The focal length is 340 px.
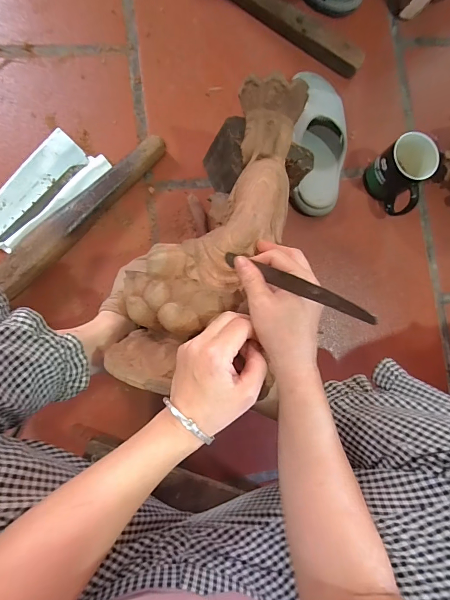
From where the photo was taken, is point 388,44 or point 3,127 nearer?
point 3,127

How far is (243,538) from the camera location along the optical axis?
358 millimetres

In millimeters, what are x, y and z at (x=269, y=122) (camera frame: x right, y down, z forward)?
(54, -213, 408)

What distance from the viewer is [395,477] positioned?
34.1 cm

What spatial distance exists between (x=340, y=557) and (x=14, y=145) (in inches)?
28.00

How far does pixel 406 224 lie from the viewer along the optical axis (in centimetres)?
64.2

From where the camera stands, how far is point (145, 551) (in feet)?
1.121

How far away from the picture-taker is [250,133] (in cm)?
42.9

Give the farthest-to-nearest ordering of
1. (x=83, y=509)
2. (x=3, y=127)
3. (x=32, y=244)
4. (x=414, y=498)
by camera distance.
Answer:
(x=3, y=127) > (x=32, y=244) > (x=414, y=498) > (x=83, y=509)

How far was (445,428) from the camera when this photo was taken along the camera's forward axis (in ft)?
1.121

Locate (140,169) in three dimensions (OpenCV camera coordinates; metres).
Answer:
(-0.140, -0.216, 0.561)

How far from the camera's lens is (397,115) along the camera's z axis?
25.79 inches

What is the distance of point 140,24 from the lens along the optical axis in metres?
0.603

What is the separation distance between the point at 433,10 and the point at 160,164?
65.0 cm

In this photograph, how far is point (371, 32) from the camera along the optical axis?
2.164 feet

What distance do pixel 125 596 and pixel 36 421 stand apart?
1.072ft

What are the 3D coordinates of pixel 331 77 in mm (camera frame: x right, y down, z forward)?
(200, -419, 640)

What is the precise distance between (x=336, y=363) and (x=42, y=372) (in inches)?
18.23

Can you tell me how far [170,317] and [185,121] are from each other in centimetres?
42.5

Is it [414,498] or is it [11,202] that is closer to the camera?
[414,498]

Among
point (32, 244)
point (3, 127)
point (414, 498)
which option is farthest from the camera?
point (3, 127)

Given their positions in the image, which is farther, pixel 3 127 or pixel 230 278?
pixel 3 127

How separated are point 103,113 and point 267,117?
337 millimetres
